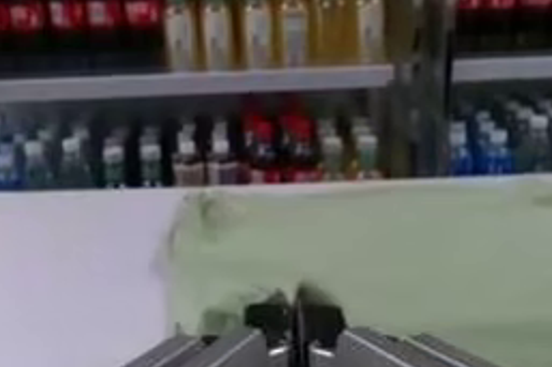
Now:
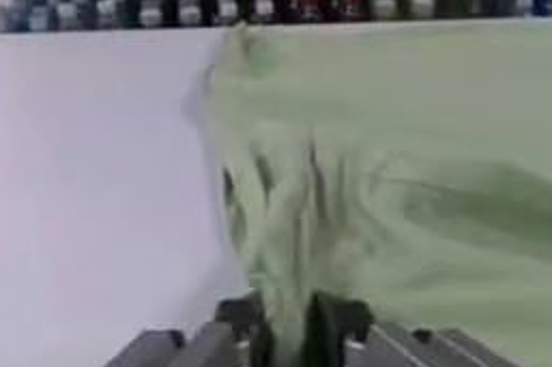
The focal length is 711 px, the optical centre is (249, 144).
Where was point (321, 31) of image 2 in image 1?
[270, 192]
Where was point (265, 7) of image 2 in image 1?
[221, 146]
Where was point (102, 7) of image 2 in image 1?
[66, 145]
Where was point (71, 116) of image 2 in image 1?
[51, 274]
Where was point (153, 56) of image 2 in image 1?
[122, 215]
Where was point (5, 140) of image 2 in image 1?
out of view
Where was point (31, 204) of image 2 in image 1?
[20, 356]
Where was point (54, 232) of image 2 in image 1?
out of view
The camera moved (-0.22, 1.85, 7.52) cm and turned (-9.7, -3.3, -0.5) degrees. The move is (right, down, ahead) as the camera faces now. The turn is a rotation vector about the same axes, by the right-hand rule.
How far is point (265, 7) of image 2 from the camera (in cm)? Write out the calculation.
Match in image 1: (221, 146)
Lens distortion: small
With the camera's turn undone = (221, 146) rotated by (9.7, 3.3, 0.5) degrees = (262, 24)
Parallax in y = 24 - 7 = 17 px
Pixels from centre = 24 - 144 = -120 px
Depth = (focal length · move down - pixels from centre · move ahead) / parallax = (711 · 1.85 - (-120) · 7.52) / 17 = (1315.35 - (-902.4)) / 17 = 2217.75 / 17 = 130.5 cm
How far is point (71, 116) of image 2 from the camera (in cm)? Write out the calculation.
Match in image 1: (51, 274)
Lens distortion: small
With the camera's turn undone = (51, 274) rotated by (9.7, 3.3, 0.5) degrees = (97, 150)
Parallax in y = 150 - 116 = 34 px
Pixels from centre = 150 - 144 = 6 px
Depth = (focal length · move down - pixels from centre · move ahead) / parallax = (711 · 1.85 - 6 · 7.52) / 34 = (1315.35 - 45.12) / 34 = 1270.23 / 34 = 37.4 cm
